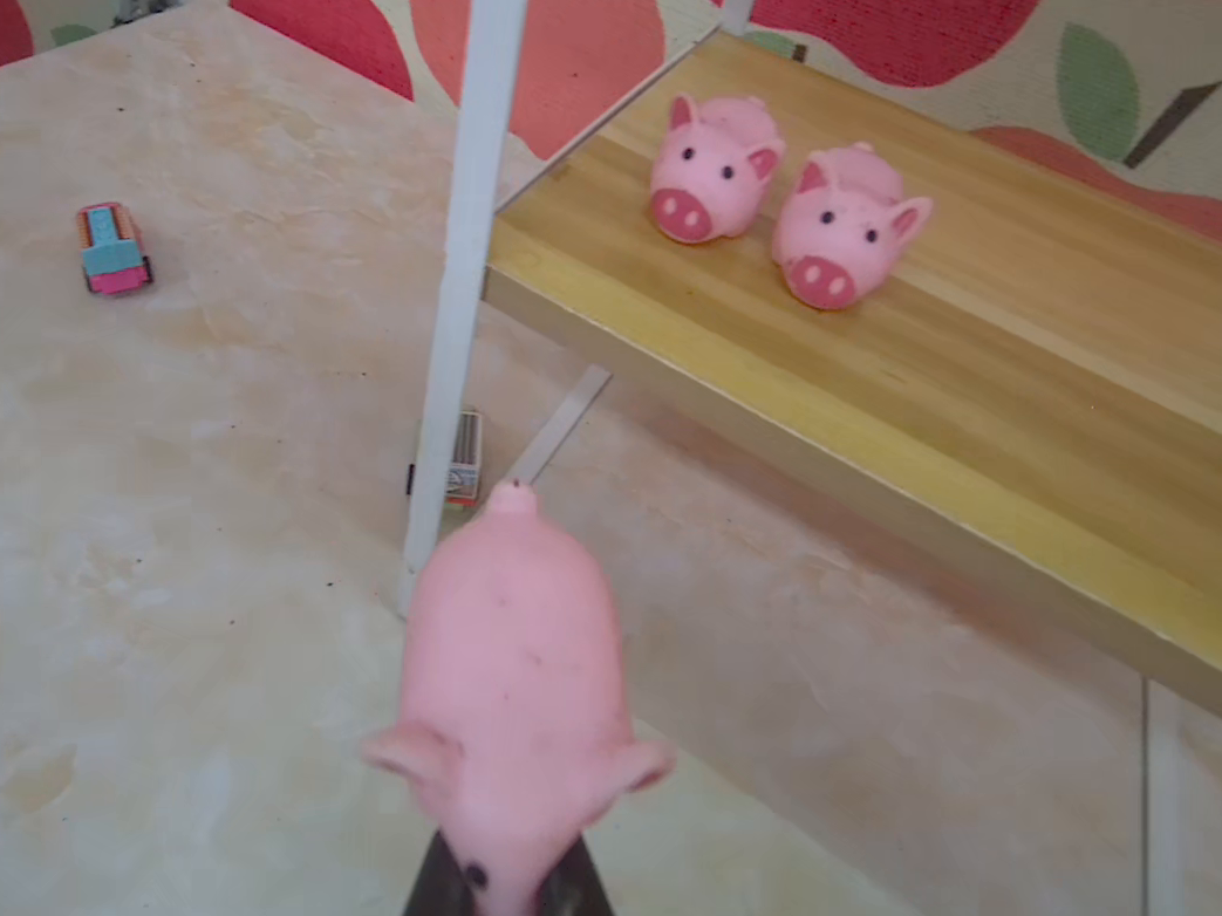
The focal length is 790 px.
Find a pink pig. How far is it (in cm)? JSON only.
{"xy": [518, 752], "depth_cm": 8.4}
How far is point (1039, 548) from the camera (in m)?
0.165
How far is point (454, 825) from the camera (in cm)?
8.3
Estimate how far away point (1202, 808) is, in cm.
31.5
